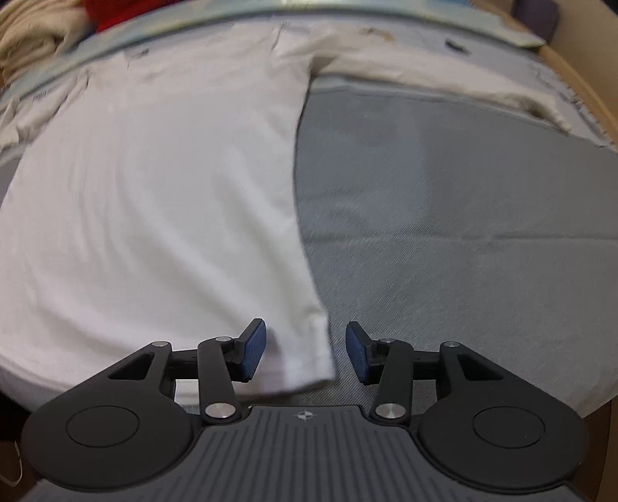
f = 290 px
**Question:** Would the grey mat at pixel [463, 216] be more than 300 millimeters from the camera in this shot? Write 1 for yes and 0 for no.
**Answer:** 0

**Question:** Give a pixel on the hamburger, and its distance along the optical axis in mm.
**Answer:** This photo doesn't show any hamburger.

